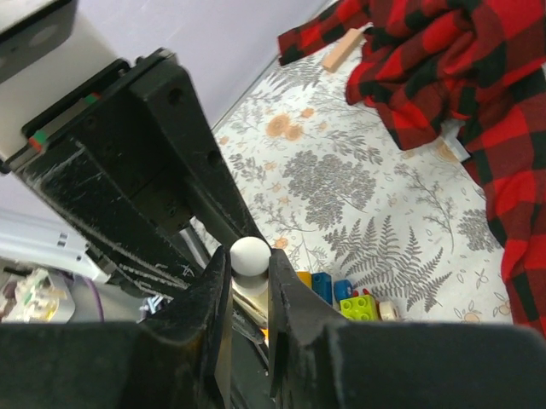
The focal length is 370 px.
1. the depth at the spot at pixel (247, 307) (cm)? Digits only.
16.3
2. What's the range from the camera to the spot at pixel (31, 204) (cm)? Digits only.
69.6
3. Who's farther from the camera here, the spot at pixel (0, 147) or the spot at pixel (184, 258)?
spot at pixel (184, 258)
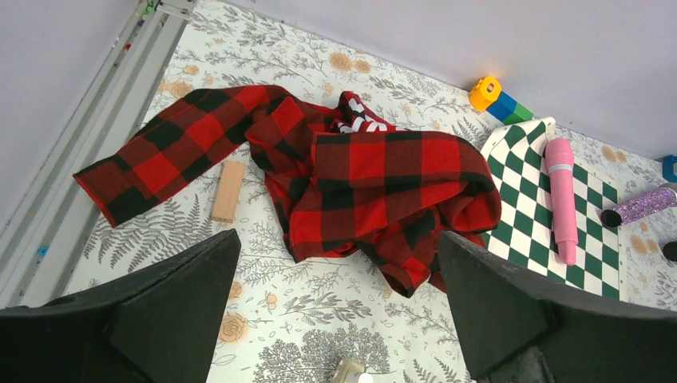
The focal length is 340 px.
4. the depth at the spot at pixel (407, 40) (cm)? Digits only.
58.8
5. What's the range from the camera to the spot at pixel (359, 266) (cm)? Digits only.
43.8
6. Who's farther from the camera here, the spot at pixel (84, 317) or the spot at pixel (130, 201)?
spot at pixel (130, 201)
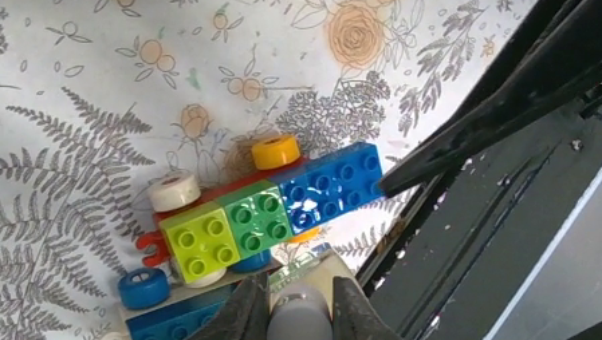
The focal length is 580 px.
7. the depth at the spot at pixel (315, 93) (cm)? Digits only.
36.5
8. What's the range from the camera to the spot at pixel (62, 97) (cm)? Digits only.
30.2
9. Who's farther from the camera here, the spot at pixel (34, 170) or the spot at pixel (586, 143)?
spot at pixel (586, 143)
